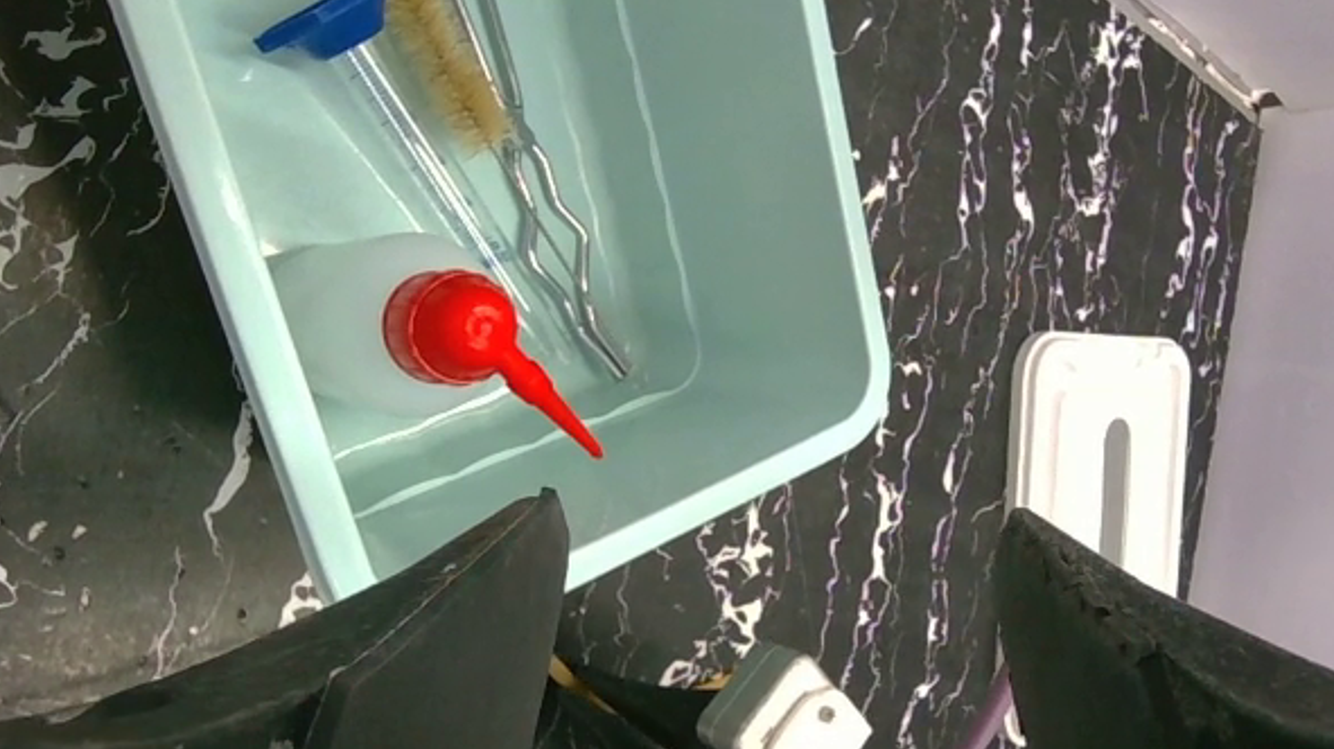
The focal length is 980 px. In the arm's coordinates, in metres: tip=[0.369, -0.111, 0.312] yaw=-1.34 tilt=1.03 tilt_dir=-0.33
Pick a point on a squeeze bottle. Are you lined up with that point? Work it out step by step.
Squeeze bottle: at (380, 321)
Going straight down, the gripper lands at: (271, 398)
Offset right in the picture ≈ 0.002 m
Offset up in the picture ≈ 0.029 m
Picture right, in the arm's axes = (cos(yaw), sin(yaw)) = (cos(-1.34), sin(-1.34)) = (0.229, -0.973)
Picture up, in the arm's axes = (-sin(yaw), cos(yaw)) = (0.973, 0.229)
Move = offset right · picture right + offset up · picture up = 0.002 · (0.229, -0.973) + 0.029 · (0.973, 0.229) = (0.029, 0.005) m
New position = tip + move = (0.369, -0.111) + (0.029, 0.005) = (0.398, -0.106) m
Distance to move = √(0.029² + 0.005²) = 0.029 m
Lined up (within 0.02 m)? 0.029 ≥ 0.02, so no
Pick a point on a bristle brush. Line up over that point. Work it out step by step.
Bristle brush: at (441, 34)
Going straight down, the gripper lands at: (271, 398)
Offset right in the picture ≈ 0.059 m
Offset up in the picture ≈ 0.141 m
Picture right, in the arm's axes = (cos(yaw), sin(yaw)) = (cos(-1.34), sin(-1.34)) = (0.229, -0.973)
Picture up, in the arm's axes = (-sin(yaw), cos(yaw)) = (0.973, 0.229)
Move = offset right · picture right + offset up · picture up = 0.059 · (0.229, -0.973) + 0.141 · (0.973, 0.229) = (0.151, -0.025) m
New position = tip + move = (0.369, -0.111) + (0.151, -0.025) = (0.520, -0.136) m
Distance to move = √(0.151² + (-0.025)²) = 0.153 m
Lined up already (within 0.02 m)? 0.153 ≥ 0.02, so no
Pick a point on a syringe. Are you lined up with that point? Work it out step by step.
Syringe: at (402, 125)
Going straight down, the gripper lands at: (271, 398)
Offset right in the picture ≈ 0.049 m
Offset up in the picture ≈ 0.108 m
Picture right, in the arm's axes = (cos(yaw), sin(yaw)) = (cos(-1.34), sin(-1.34)) = (0.229, -0.973)
Picture up, in the arm's axes = (-sin(yaw), cos(yaw)) = (0.973, 0.229)
Move = offset right · picture right + offset up · picture up = 0.049 · (0.229, -0.973) + 0.108 · (0.973, 0.229) = (0.116, -0.023) m
New position = tip + move = (0.369, -0.111) + (0.116, -0.023) = (0.485, -0.134) m
Distance to move = √(0.116² + (-0.023)²) = 0.118 m
Lined up (within 0.02 m)? 0.118 ≥ 0.02, so no
